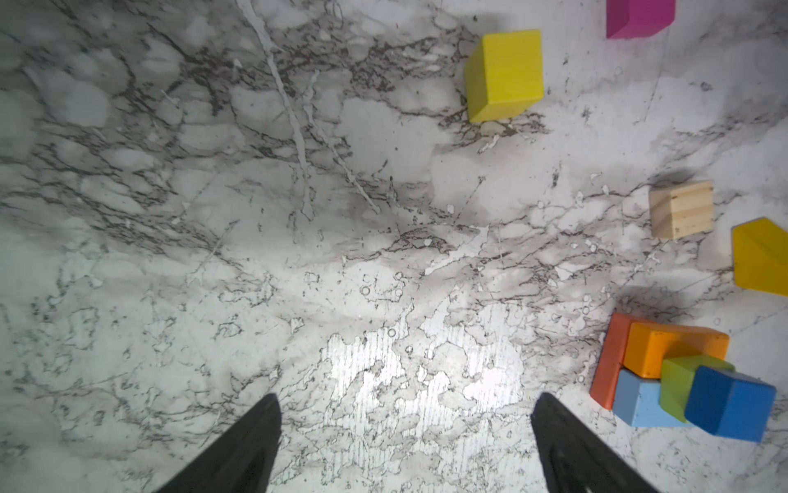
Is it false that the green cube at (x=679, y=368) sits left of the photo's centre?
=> Yes.
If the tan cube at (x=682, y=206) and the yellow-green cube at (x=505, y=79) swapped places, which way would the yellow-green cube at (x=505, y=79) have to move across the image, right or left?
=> Right.
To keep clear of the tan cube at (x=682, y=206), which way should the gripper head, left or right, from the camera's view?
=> Left.
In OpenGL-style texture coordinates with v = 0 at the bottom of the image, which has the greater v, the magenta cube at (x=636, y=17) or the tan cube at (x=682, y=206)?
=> The magenta cube.
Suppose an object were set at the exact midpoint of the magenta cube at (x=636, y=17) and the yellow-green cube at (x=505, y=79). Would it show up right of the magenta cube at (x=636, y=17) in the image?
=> No.
